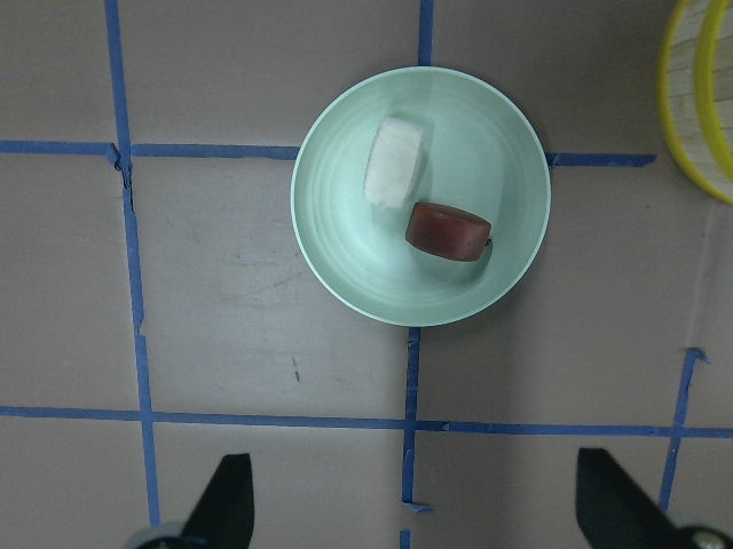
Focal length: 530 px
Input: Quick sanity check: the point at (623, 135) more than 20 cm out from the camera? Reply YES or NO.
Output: YES
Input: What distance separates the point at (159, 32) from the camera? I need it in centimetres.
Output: Approximately 41 cm.
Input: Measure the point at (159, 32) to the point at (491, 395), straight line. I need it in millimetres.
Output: Around 404 mm, point to point.
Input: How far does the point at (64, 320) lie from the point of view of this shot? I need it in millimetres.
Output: Somewhere near 466 mm.
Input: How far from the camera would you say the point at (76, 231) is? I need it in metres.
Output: About 0.45 m.
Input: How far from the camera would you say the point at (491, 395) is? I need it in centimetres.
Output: Approximately 47 cm.
